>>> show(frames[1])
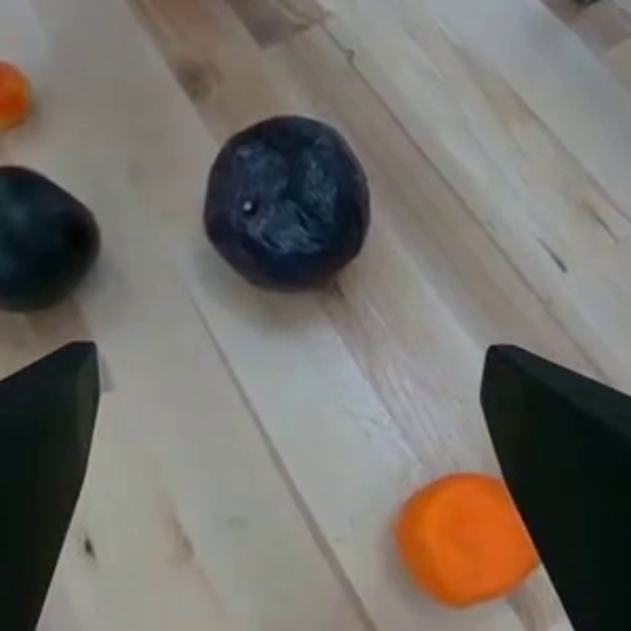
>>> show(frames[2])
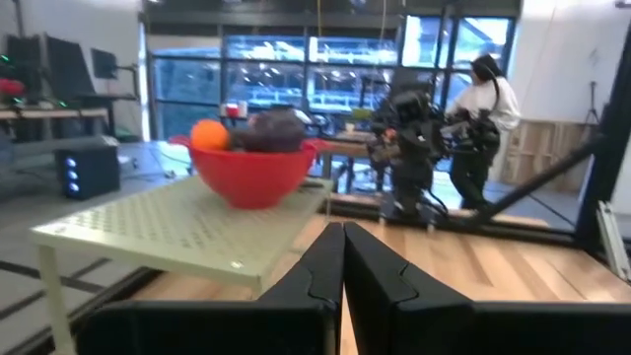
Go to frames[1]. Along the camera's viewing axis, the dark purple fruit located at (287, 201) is 23.8 centimetres out.
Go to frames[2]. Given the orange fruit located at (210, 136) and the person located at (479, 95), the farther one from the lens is the person.
